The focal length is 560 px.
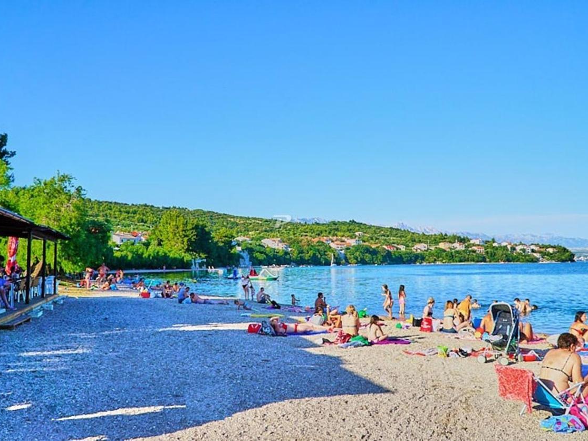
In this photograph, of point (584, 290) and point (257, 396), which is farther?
point (584, 290)

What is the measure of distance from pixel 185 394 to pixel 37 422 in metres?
1.92

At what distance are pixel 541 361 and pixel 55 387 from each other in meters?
8.55

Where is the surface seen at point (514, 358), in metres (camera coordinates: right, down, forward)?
(4.17, 2.61, 10.66)

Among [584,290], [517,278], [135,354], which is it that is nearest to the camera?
[135,354]

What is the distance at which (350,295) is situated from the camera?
39787 millimetres

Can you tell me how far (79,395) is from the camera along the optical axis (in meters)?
6.70

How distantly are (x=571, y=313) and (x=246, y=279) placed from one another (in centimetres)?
1641

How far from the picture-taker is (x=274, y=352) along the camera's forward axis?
1078 cm

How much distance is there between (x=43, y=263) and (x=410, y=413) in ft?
53.4

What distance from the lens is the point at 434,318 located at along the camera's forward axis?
17.1 metres

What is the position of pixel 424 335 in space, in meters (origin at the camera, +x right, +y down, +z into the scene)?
(3.44, 3.04, 14.90)

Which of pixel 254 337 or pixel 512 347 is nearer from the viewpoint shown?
pixel 512 347

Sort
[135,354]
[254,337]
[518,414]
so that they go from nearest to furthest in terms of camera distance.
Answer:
[518,414] < [135,354] < [254,337]

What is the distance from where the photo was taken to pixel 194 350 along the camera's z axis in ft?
35.0

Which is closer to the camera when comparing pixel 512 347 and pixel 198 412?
pixel 198 412

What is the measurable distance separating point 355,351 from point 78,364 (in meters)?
5.46

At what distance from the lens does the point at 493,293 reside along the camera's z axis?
4477 cm

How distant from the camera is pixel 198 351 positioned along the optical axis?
10.5m

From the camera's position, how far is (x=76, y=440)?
5225 millimetres

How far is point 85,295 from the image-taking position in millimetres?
24907

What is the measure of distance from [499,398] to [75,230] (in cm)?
2949

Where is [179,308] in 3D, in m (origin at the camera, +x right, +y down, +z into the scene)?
(-4.21, 3.21, 20.40)
